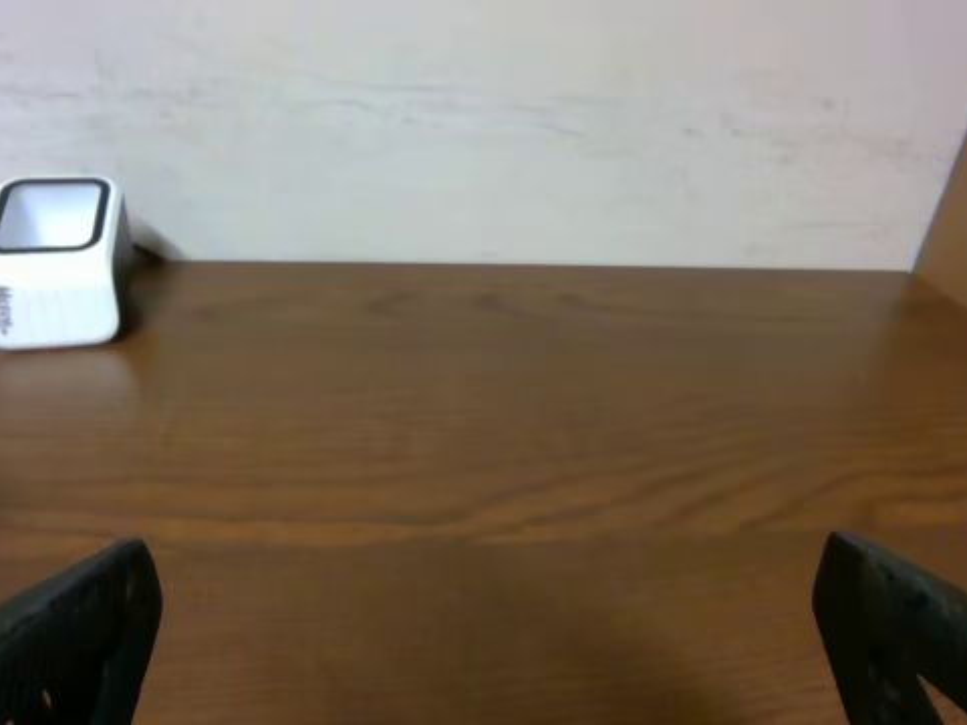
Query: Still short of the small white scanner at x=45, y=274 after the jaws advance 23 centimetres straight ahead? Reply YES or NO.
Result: YES
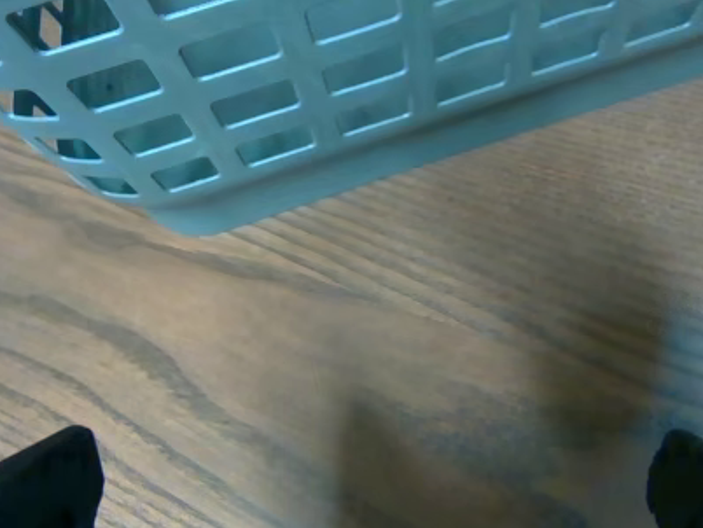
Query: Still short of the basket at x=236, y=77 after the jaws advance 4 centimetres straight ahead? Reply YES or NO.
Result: YES
